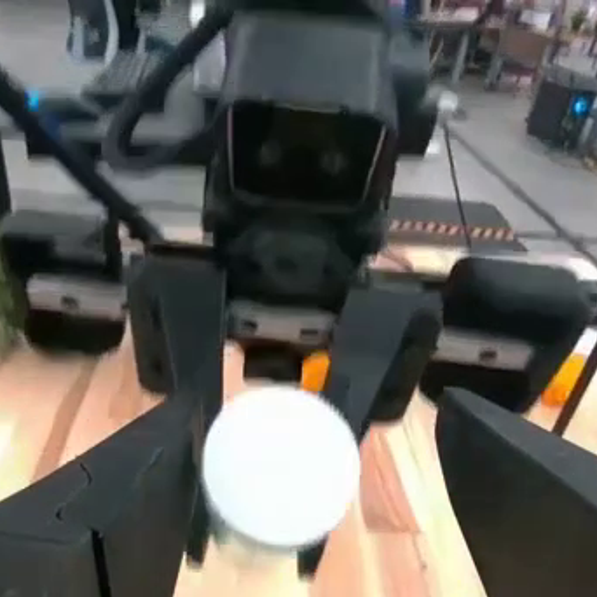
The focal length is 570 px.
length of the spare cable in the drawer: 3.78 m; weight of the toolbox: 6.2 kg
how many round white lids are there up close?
just one
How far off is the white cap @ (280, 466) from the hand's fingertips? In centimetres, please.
About 1.9cm.
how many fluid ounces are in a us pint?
there are 16 us fluid ounces in a us pint.
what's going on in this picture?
a black robot gripper is holding something with a round white top above a light wooden surface, with a cluttered workspace behind it.
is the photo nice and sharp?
no, it's pretty blurry and the white top looks overexposed.
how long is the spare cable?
the spare cable is 3.78 m long.
